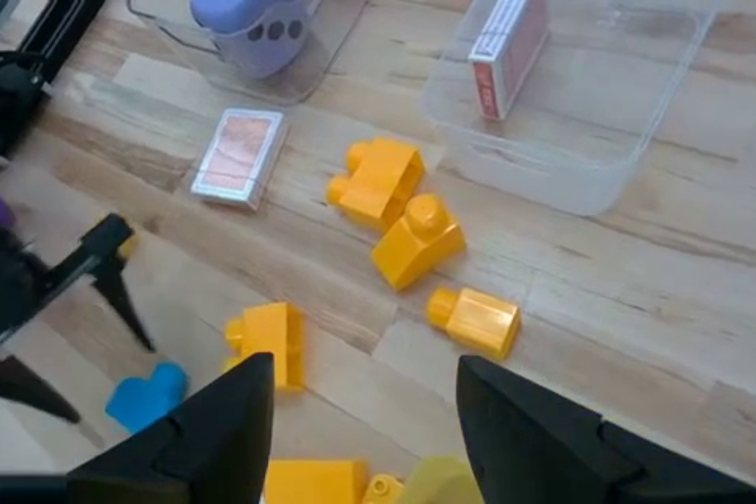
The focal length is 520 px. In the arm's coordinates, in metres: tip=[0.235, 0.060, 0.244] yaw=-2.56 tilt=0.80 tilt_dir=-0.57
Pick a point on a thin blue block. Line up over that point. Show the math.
Thin blue block: at (145, 400)
Going straight down, the gripper lands at: (493, 442)
Gap right in the picture ≈ -0.256 m
Gap up in the picture ≈ 0.037 m
Picture right, in the arm's axes = (cos(yaw), sin(yaw)) = (cos(-2.56), sin(-2.56)) = (-0.836, -0.549)
Picture up, in the arm's axes = (-sin(yaw), cos(yaw)) = (0.549, -0.836)
Move = gap right × picture right + gap up × picture up = -0.256 × (-0.836, -0.549) + 0.037 × (0.549, -0.836) = (0.234, 0.110) m
Goal = tip + move = (0.235, 0.060) + (0.234, 0.110) = (0.469, 0.170) m
Distance to move = √(0.234² + 0.110²) = 0.259 m
Lined up already (within 0.02 m)? 0.259 ≥ 0.02, so no
